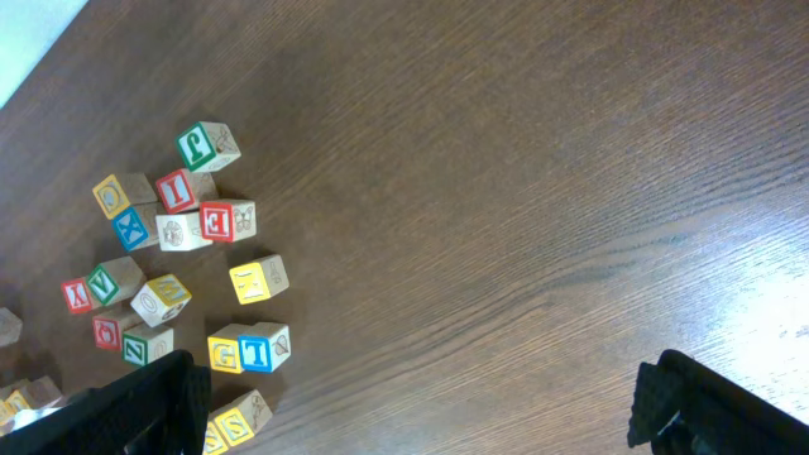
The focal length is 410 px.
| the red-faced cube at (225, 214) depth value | 12.6 inches |
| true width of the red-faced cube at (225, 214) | 1.7 inches |
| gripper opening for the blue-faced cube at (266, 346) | 1.6 inches |
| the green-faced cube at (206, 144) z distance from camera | 12.4 inches |
